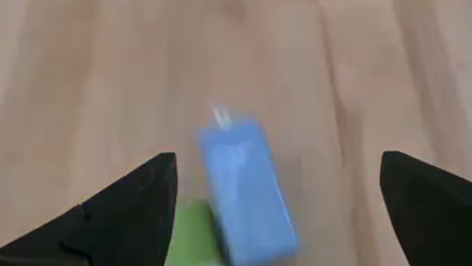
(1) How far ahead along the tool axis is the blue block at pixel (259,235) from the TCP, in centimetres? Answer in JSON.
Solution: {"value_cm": 2.6}
